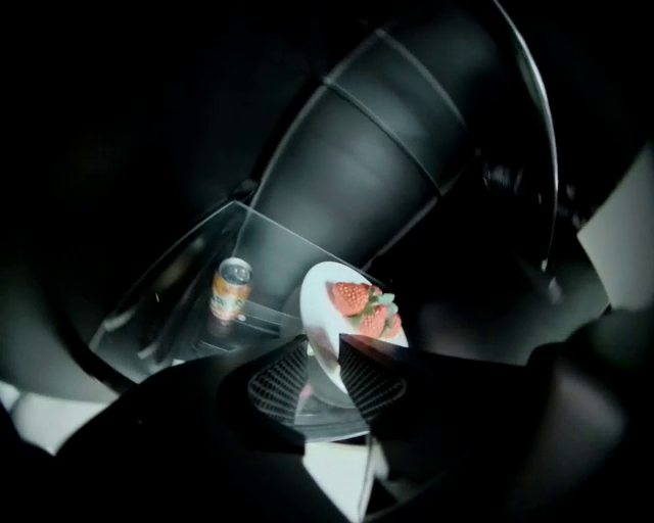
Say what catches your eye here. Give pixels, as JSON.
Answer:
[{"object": "orange drink can", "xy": [232, 288]}, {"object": "white plate", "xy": [321, 295]}, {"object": "glass shelf", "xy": [194, 282]}]

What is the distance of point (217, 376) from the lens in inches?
1.79

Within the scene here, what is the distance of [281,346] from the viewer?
0.271 ft

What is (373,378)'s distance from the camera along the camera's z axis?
65mm

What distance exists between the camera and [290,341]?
0.09m

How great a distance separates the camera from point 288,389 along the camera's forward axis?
0.07 m
